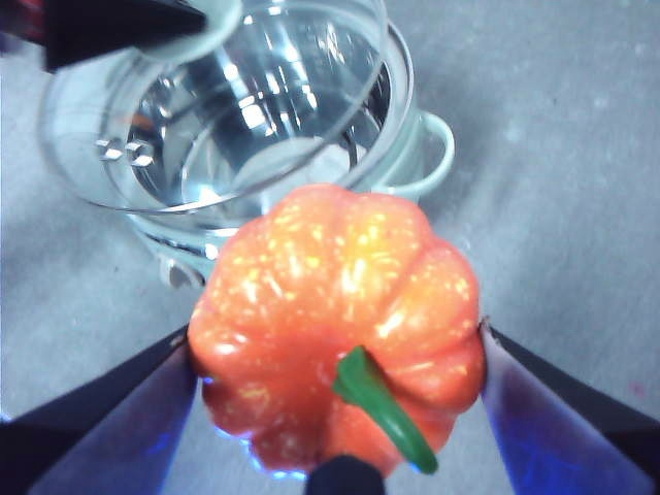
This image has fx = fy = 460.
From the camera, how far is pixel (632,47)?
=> 0.483 metres
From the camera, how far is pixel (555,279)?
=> 0.381 metres
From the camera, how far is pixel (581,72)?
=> 0.479 metres
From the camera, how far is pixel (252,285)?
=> 0.099 metres
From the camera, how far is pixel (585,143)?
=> 0.438 metres
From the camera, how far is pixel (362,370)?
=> 0.096 metres
